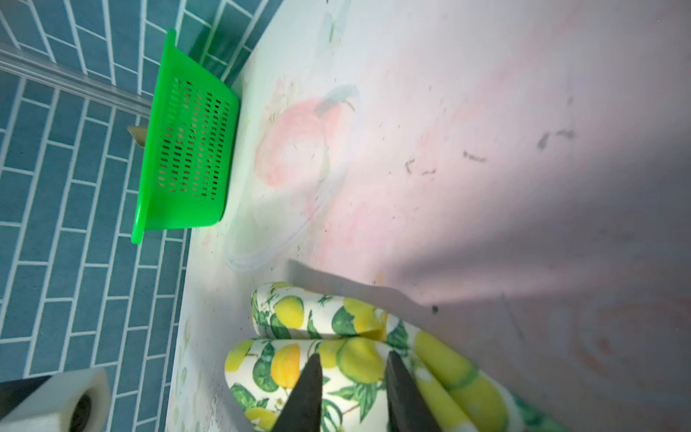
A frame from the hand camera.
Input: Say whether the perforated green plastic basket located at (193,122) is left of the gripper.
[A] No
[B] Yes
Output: B
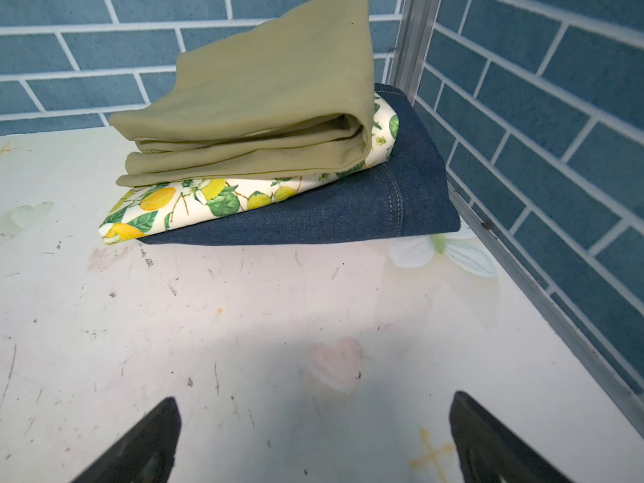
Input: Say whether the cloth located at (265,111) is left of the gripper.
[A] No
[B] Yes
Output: B
